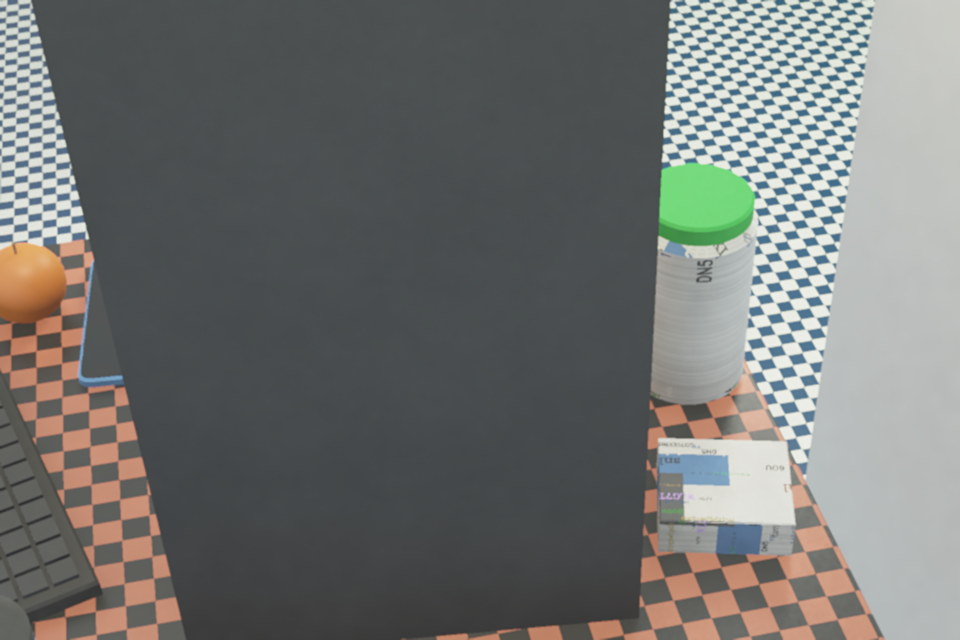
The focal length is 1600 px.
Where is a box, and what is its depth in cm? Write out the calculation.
Position in the image: (724, 497)
Edges: (657, 495), (792, 498)
Size in the image = √((792 − 657)² + (498 − 495)²) = 135 px
True size ≈ 8.3 cm
Depth = focal length × true size / size in the image = 1600 × 8.3 / 135 = 98.4 cm
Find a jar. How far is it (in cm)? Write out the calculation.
Position in the image: (702, 283)
Edges: (699, 403), (711, 165)
Size in the image = √((711 − 699)² + (403 − 165)²) = 238 px
True size ≈ 16.2 cm
Depth = focal length × true size / size in the image = 1600 × 16.2 / 238 = 108.9 cm
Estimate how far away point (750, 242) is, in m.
1.015
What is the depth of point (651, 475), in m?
1.045
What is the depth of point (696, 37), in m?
2.910
